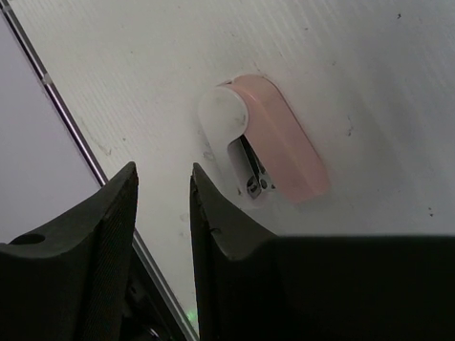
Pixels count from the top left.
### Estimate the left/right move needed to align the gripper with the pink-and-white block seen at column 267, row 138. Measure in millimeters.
My estimate is 45 millimeters to the right.

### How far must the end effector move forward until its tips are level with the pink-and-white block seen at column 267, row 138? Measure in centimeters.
2.0 centimeters from the fingertips.

